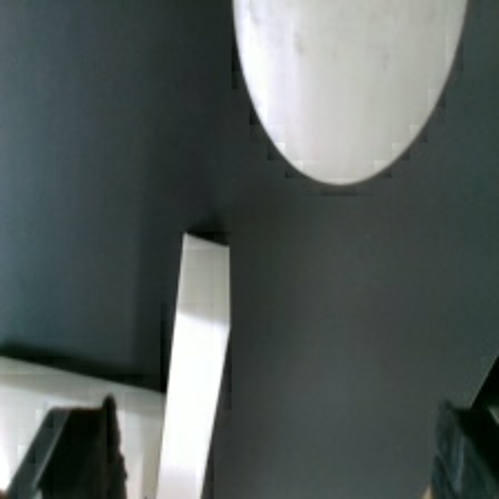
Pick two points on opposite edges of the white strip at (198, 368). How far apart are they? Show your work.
Actual span: about 2.1 cm
Opposite edges: (169, 365), (222, 371)
Apparent span = sqrt((222 - 169)^2 + (371 - 365)^2) = 53 px
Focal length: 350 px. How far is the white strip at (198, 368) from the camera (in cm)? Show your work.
Distance from the camera = focal length * actual span / apparent span = 350 * 2.1 / 53 = 13.9 cm
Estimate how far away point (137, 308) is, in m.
0.168
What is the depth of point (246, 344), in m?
0.180
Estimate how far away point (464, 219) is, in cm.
16.4
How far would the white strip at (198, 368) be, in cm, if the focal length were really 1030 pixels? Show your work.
Distance from the camera = focal length * actual span / apparent span = 1030 * 2.1 / 53 = 40.8 cm
